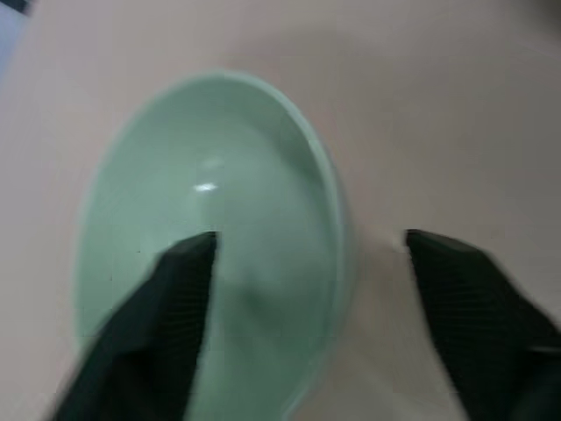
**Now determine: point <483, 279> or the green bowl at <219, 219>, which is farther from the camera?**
green bowl at <219, 219>

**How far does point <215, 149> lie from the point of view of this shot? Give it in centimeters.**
15.8

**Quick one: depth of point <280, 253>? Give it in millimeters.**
140

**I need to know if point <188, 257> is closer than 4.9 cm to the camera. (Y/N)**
N

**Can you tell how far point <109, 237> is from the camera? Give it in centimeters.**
16.7

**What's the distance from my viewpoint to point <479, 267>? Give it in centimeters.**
7.4

